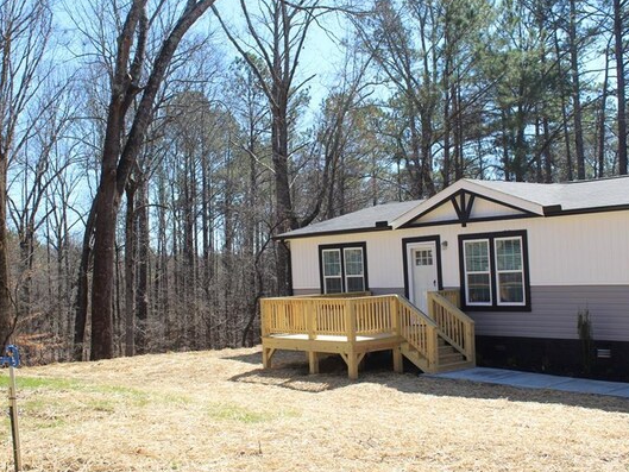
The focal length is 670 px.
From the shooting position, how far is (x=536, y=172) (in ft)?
87.7

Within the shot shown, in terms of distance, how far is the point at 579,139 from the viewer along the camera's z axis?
27.4 metres

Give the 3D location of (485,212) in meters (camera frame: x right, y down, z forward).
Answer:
(3.40, -0.47, 13.28)

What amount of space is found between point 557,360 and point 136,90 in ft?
38.4

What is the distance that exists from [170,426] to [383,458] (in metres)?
2.46

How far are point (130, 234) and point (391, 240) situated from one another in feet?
38.6

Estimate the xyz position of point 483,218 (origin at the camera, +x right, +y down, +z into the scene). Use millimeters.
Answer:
(3343, -353, 13244)

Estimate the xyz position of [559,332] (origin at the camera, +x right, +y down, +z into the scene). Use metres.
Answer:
(4.48, 1.76, 12.21)

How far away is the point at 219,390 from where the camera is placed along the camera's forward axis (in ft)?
36.2

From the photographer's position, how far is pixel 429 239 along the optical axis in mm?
14324

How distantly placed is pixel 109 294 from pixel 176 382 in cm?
544

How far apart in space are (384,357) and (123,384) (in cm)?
545

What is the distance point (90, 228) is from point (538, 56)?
1708 centimetres

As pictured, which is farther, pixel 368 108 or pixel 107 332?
pixel 368 108

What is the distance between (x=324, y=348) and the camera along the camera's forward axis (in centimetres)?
1275

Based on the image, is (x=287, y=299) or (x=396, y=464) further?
(x=287, y=299)

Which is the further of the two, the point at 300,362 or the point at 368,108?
the point at 368,108

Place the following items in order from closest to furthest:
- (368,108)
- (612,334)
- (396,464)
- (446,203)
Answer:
1. (396,464)
2. (612,334)
3. (446,203)
4. (368,108)

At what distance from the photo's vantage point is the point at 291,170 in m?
27.2

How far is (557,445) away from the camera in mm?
6234

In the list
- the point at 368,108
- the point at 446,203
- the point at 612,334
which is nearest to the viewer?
the point at 612,334

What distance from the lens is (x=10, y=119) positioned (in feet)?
59.6

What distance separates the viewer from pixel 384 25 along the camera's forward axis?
2496 cm
